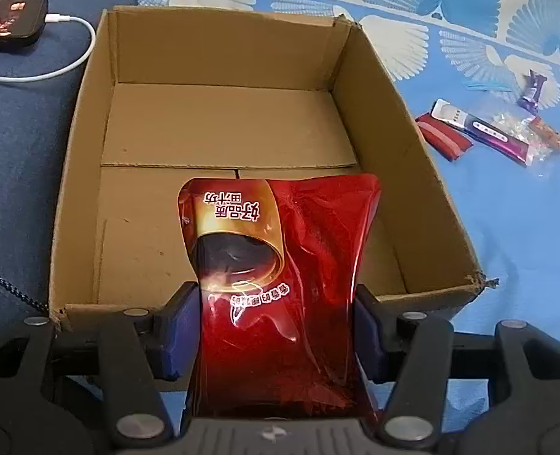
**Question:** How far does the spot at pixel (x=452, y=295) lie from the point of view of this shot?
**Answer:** About 30.3cm.

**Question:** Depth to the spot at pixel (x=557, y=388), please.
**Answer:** About 6.6cm.

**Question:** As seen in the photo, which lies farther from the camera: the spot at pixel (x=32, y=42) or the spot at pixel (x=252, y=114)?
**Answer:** The spot at pixel (x=252, y=114).

